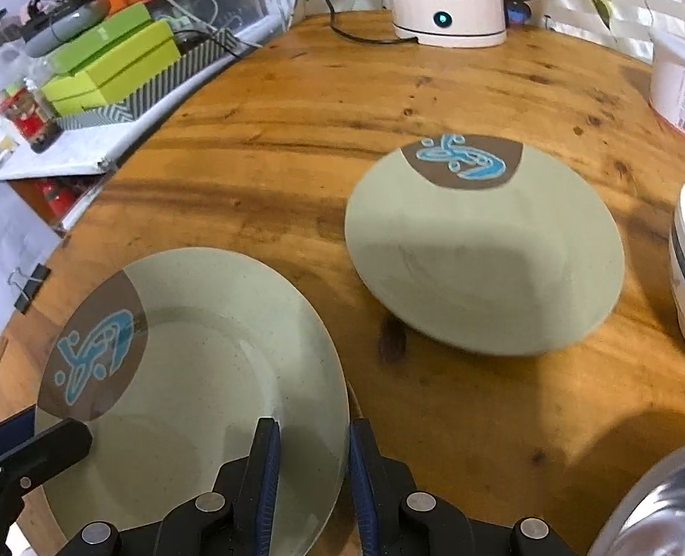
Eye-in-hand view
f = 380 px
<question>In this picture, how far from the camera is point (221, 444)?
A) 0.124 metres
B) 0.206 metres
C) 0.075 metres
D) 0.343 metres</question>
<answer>A) 0.124 metres</answer>
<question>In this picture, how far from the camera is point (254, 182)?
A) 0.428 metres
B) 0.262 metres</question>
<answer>B) 0.262 metres</answer>
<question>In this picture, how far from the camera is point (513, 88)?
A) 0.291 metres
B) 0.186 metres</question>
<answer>A) 0.291 metres</answer>
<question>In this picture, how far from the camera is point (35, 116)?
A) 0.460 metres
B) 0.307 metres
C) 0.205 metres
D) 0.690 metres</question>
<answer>A) 0.460 metres</answer>
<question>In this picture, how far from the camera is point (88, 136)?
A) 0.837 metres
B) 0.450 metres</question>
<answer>B) 0.450 metres</answer>
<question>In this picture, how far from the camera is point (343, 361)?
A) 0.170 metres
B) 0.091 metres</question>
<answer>A) 0.170 metres</answer>
